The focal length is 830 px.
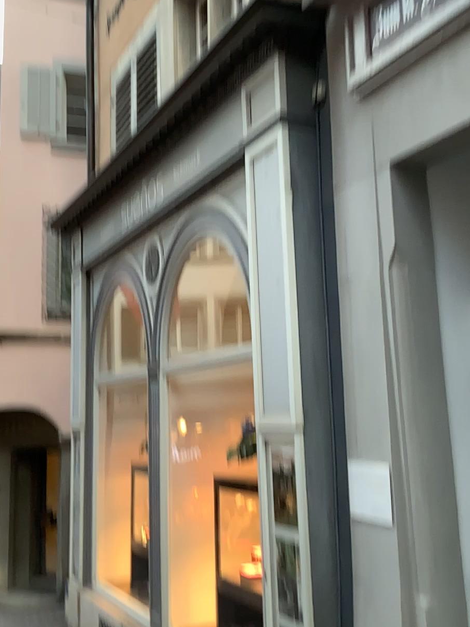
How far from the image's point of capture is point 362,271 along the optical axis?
13.7 feet

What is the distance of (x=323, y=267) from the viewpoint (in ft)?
15.1

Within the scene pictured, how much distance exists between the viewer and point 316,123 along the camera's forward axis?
471 cm

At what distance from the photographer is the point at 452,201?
4179 millimetres

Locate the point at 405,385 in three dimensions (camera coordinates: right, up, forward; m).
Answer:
(0.80, -0.34, 3.93)

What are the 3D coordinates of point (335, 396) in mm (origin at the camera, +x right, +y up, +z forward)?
(544, -451, 4530)

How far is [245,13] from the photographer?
4.62 meters

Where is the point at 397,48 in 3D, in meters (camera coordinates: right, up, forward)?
(0.76, 1.24, 3.82)

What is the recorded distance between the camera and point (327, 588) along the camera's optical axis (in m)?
4.27

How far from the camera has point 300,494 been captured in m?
4.50

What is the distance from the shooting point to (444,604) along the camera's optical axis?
12.5ft

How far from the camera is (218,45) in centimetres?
483
